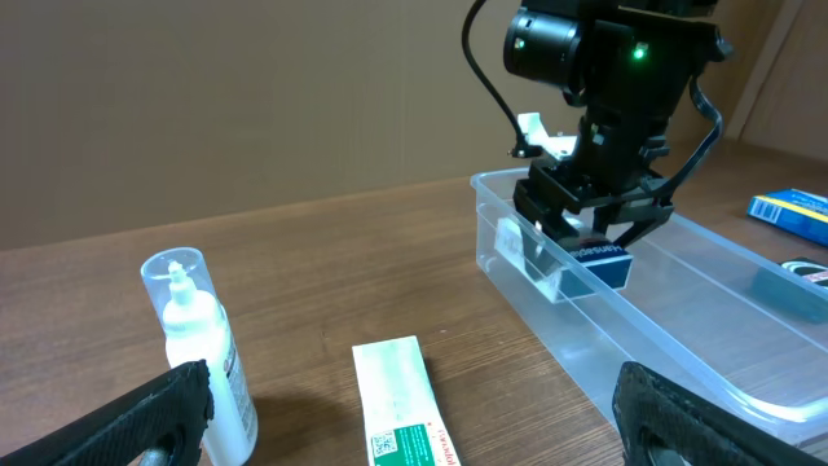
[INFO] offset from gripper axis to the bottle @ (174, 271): 120 mm to the left and 36 mm down
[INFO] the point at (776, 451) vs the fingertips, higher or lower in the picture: lower
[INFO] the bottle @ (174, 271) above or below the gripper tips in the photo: above
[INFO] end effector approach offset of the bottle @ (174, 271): 108 mm
